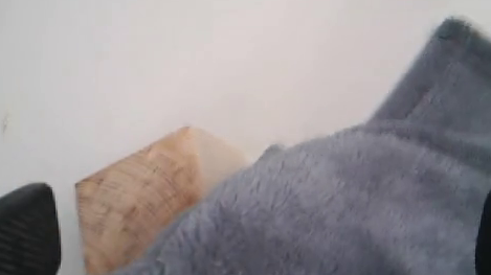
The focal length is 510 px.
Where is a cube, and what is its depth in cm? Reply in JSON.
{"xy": [133, 195], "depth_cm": 28.6}
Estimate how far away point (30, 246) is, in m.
0.108
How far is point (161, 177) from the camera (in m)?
0.282
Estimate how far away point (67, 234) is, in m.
0.391
